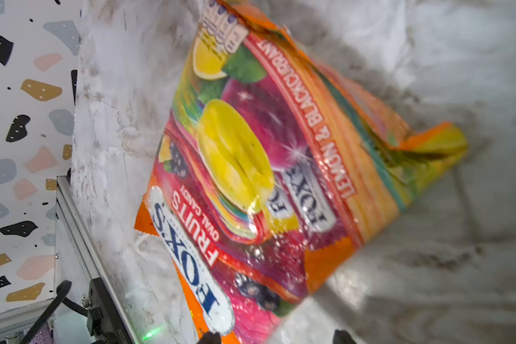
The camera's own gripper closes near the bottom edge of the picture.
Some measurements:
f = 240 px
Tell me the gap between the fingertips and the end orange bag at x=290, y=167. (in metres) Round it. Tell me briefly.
roughly 0.07 m

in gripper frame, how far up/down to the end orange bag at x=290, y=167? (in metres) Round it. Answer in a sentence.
Shift 0.06 m up.

